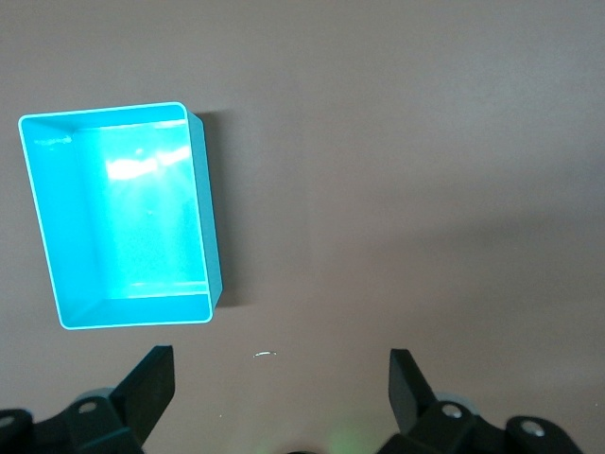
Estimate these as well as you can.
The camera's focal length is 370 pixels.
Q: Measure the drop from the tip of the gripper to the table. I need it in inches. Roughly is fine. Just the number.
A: 18
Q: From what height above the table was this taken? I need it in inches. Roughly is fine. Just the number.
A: 24
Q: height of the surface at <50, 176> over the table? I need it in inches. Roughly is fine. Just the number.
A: 2
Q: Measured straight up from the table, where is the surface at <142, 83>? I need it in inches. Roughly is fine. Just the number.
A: 0
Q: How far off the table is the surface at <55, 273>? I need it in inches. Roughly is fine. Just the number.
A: 3
